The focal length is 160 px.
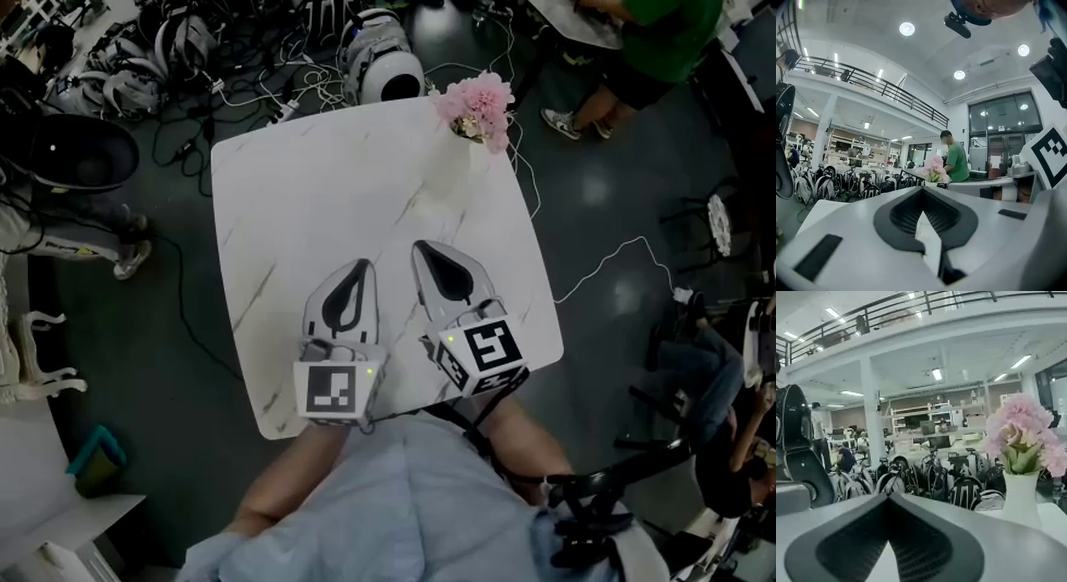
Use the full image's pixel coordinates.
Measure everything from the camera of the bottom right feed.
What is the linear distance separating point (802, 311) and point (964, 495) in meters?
7.20

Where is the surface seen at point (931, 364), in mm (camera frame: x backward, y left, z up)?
(-4125, -298, 1901)

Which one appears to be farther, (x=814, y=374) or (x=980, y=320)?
(x=814, y=374)

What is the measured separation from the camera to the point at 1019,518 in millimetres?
253

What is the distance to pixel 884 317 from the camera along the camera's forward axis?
2.91 meters

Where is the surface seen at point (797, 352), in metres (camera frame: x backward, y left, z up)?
(-3.375, 3.411, 2.278)

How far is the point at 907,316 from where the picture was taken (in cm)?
273.0

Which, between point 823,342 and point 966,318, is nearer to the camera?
point 966,318

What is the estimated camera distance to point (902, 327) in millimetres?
2468

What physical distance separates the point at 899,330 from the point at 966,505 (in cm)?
277.1

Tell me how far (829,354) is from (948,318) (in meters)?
2.43

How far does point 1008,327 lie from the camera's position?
7.452 ft

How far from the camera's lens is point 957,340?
2.64 metres

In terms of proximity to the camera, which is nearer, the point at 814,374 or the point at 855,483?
the point at 855,483

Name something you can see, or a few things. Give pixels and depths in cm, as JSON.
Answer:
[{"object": "white vase", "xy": [1019, 500], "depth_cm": 25.4}]

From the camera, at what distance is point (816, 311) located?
4.16m

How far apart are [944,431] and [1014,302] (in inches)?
99.37

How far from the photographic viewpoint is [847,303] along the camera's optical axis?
424.6 centimetres
